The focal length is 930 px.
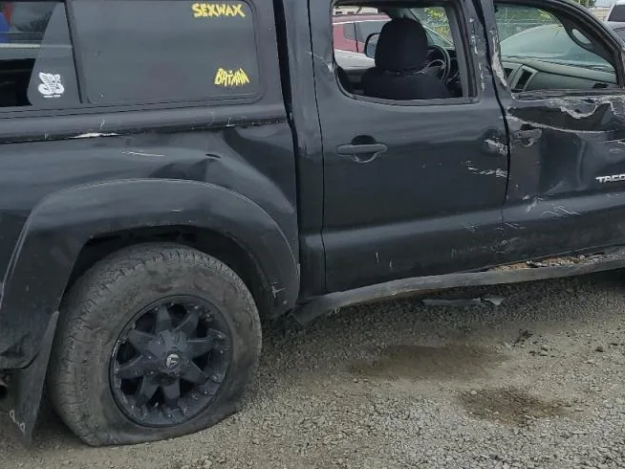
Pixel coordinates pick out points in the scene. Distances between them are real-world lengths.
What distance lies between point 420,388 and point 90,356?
5.24 ft

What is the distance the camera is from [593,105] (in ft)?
15.4

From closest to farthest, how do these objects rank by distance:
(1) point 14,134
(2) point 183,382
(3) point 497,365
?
(1) point 14,134, (2) point 183,382, (3) point 497,365

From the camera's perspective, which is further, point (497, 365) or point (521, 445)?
point (497, 365)

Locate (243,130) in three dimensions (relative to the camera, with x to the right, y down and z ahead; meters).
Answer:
(-0.28, -0.41, 3.69)

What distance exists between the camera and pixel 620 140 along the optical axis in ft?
15.7

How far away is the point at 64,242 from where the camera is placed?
10.7 ft

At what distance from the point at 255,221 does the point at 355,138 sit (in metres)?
0.61

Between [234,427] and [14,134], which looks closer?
[14,134]

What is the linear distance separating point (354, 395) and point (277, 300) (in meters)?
0.64

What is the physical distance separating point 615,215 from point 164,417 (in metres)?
2.55

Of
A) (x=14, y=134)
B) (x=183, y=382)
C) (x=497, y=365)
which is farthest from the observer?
(x=497, y=365)

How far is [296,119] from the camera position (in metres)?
3.82

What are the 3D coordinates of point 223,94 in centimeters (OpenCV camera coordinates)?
(-36, -55, 366)

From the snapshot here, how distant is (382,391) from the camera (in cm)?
423

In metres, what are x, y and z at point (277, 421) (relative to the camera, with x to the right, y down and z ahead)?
(-0.15, 0.79, 3.92)

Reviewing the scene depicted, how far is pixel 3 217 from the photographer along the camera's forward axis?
3154mm

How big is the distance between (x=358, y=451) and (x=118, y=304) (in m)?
1.11

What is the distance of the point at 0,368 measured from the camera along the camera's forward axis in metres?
3.36

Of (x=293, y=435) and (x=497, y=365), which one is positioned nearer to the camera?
(x=293, y=435)

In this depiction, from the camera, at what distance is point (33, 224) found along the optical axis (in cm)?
320

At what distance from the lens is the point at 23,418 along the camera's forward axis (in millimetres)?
3455

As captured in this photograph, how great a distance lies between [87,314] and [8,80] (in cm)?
113
